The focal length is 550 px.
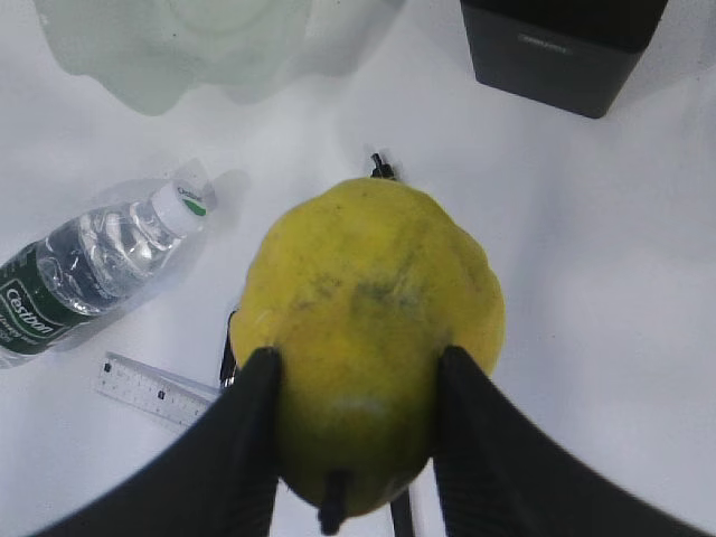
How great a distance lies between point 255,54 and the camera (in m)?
0.362

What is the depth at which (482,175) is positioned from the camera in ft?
1.043

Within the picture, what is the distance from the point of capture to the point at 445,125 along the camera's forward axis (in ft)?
1.066

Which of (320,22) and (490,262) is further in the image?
(320,22)

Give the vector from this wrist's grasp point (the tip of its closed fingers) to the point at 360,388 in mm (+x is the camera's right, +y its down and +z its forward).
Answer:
(1, 0, -22)

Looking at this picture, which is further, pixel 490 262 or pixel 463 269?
pixel 490 262

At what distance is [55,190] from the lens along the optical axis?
16.06 inches

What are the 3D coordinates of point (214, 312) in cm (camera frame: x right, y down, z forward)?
(-9.7, 4.4, 36.6)

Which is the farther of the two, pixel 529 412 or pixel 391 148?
pixel 391 148

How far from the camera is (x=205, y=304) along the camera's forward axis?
368mm

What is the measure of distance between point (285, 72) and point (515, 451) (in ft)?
1.053

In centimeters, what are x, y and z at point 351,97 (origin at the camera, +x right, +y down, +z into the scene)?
(-0.5, -9.3, 34.3)

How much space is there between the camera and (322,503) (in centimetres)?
9.3

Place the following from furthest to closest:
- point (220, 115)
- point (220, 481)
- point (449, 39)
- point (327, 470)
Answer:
point (220, 115) → point (449, 39) → point (327, 470) → point (220, 481)

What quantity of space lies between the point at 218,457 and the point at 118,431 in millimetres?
356

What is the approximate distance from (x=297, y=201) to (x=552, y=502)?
0.981 feet

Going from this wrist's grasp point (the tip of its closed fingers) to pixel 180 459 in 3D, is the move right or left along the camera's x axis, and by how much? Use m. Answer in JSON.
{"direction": "left", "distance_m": 0.024}

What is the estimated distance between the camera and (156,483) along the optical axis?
0.231 feet

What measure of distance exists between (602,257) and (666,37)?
121 millimetres

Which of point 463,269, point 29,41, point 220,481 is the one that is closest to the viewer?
point 220,481

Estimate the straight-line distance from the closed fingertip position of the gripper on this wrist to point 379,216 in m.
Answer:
0.033

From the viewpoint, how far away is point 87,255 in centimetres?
34.2

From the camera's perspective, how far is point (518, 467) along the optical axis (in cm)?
7.4

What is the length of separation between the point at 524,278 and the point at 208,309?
0.667 ft

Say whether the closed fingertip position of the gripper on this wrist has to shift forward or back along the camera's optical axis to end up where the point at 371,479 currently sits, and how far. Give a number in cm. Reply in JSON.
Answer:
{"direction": "back", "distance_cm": 2.3}

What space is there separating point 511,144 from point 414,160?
56 mm

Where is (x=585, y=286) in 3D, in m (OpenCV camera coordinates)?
(0.122, 0.022, 0.300)
